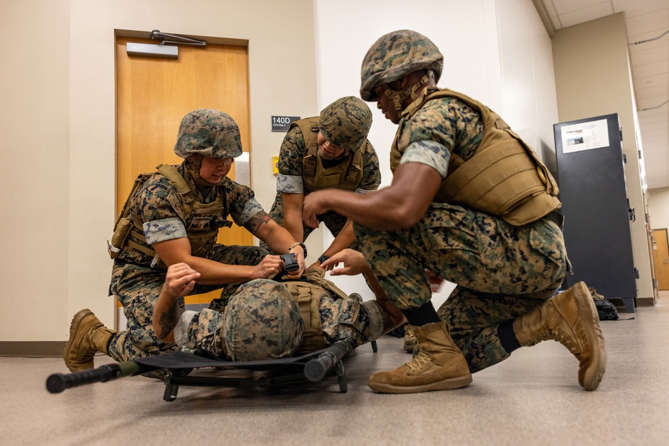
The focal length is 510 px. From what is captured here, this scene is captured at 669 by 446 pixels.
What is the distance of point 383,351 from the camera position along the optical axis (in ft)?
9.36

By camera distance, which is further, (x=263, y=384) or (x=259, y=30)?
(x=259, y=30)

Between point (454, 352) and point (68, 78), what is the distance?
10.7ft

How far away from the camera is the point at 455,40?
156 inches

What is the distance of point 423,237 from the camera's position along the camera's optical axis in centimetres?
160

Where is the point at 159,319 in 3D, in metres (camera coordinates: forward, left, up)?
(1.72, 0.59, -0.33)

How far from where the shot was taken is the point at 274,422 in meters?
1.33

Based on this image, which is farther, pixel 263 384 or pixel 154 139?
pixel 154 139

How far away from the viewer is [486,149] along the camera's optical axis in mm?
1587

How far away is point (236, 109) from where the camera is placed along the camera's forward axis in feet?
12.6

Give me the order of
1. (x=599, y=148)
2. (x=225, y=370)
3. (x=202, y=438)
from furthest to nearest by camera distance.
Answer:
1. (x=599, y=148)
2. (x=225, y=370)
3. (x=202, y=438)

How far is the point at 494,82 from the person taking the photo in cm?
387

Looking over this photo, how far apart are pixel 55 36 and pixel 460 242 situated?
3.36 m

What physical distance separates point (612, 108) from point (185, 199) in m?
5.52

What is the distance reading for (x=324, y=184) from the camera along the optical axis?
9.07 ft

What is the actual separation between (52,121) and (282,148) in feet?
6.04

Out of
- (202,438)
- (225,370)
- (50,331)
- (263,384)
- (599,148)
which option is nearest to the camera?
(202,438)

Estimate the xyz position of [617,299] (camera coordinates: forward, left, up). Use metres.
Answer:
(5.56, -3.11, -0.84)

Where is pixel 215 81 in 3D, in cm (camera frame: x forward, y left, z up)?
(384, 91, 107)

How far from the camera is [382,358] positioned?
2557mm

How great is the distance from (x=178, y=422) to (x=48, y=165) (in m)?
2.78

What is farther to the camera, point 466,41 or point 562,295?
point 466,41

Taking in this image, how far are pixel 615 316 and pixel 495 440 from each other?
3.66 meters
